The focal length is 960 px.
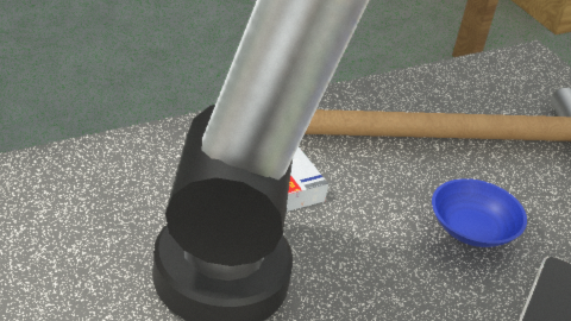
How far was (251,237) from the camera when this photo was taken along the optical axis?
70.7 centimetres

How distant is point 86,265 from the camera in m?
0.80

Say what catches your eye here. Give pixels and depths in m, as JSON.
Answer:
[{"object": "hammer", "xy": [477, 126], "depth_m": 0.986}, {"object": "bowl", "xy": [478, 213], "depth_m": 0.909}]

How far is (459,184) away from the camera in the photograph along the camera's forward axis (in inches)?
35.86

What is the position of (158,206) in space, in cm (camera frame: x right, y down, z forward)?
(-11.5, 4.2, 86.5)

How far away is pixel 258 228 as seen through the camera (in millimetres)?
701

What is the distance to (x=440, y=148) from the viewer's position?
0.98 metres

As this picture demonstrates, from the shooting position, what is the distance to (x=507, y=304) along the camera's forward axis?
0.83 metres

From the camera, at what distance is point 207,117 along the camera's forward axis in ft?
2.43

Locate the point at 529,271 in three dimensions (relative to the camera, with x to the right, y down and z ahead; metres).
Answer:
(0.213, 0.097, 0.863)

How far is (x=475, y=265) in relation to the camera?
33.86 inches
